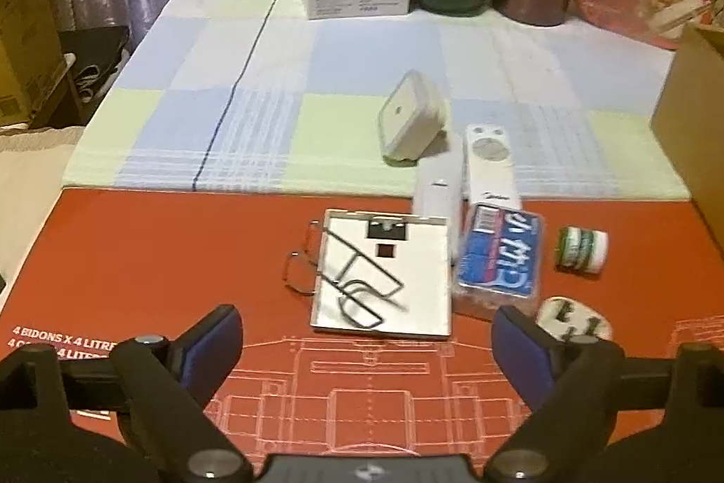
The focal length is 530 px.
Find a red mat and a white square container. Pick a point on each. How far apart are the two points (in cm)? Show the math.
Red mat: at (158, 246), depth ≈ 37.0 cm
White square container: at (410, 120), depth ≈ 41.6 cm
Gap in the image plane ≈ 21.4 cm
Depth gap = 41.6 − 37.0 = 4.6 cm
Distance = √(gap in the image plane² + depth gap²) = √(21.4² + 4.6²) = 21.9 cm
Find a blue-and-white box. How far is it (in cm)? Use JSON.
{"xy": [497, 264], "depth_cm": 33.2}
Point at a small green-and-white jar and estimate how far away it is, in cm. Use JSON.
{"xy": [581, 250], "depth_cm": 35.1}
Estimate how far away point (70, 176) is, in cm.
41.8
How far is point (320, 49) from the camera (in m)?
0.586
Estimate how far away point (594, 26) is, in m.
0.682
